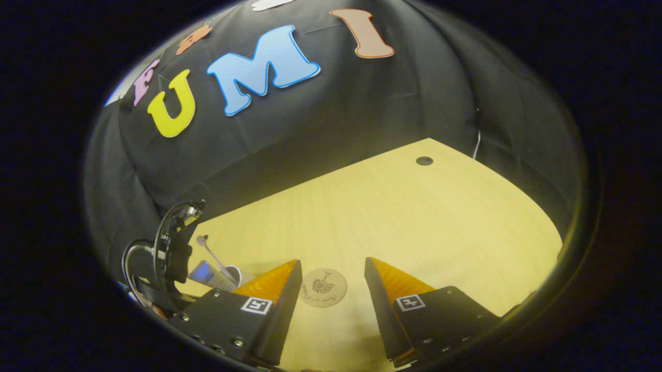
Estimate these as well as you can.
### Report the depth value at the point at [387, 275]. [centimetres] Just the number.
10.6

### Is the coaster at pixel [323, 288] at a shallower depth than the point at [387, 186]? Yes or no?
yes

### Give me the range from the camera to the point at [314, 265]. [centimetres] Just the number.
27.2

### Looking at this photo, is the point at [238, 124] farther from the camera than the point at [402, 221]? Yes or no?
yes

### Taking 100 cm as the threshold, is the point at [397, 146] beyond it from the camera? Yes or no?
no

